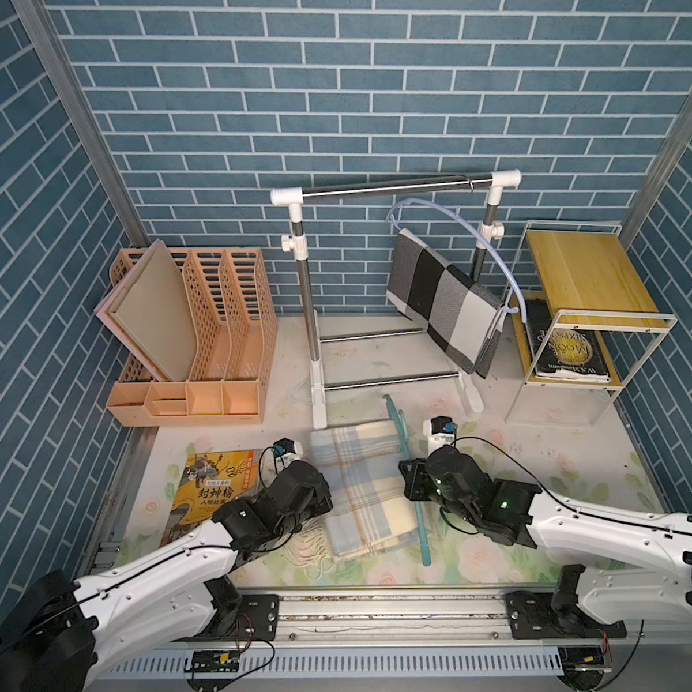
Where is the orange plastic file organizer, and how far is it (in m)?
(233, 343), 1.056 m
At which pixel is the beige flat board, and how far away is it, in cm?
(158, 319), 101.8 cm
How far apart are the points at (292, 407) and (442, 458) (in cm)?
50.2
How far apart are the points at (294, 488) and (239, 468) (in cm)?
34.2
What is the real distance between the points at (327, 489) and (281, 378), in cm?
35.0
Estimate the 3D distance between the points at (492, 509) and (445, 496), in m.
0.07
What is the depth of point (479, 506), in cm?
61.1
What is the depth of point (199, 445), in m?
0.97
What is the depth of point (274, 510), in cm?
62.8
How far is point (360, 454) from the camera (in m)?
0.90
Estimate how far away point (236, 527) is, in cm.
59.0
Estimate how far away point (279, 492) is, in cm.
63.1
